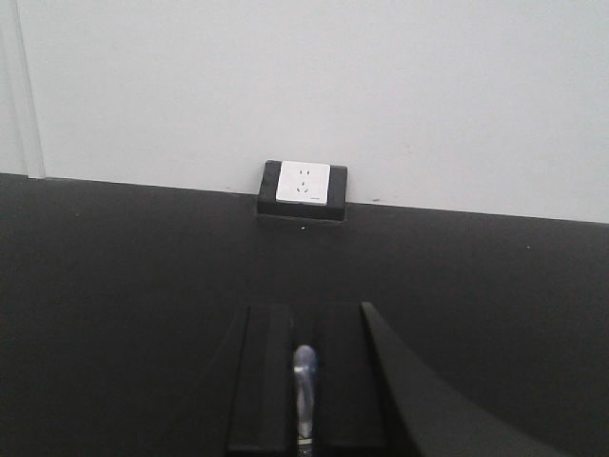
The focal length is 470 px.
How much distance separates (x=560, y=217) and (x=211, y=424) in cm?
86.2

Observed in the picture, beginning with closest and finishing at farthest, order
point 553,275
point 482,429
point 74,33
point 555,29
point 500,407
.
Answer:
point 482,429 < point 500,407 < point 553,275 < point 555,29 < point 74,33

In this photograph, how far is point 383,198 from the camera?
82.8 cm

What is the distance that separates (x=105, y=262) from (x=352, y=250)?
330 mm

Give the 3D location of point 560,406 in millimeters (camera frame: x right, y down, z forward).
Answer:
(226, 170, 415)

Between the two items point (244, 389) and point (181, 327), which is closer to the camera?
point (244, 389)

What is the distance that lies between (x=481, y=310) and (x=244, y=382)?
0.516m

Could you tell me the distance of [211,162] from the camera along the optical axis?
0.831 meters

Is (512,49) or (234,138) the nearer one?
(512,49)

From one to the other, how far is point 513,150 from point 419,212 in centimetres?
18.0

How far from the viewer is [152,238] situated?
0.672 m

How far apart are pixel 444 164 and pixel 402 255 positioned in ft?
0.712

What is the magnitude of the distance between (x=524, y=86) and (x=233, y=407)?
2.553ft

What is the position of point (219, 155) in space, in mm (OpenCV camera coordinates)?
(-149, -102, 825)

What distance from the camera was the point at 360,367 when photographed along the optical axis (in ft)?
0.300

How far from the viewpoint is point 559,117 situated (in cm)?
74.5

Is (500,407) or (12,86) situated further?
(12,86)

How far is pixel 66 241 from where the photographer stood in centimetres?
65.3

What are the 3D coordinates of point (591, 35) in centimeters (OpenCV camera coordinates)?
(42.3, -26.2, 69.5)

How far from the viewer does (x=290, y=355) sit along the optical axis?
3.75 inches

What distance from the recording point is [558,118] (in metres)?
0.746

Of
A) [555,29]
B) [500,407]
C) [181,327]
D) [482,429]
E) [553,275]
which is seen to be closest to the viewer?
[482,429]

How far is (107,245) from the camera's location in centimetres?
64.7
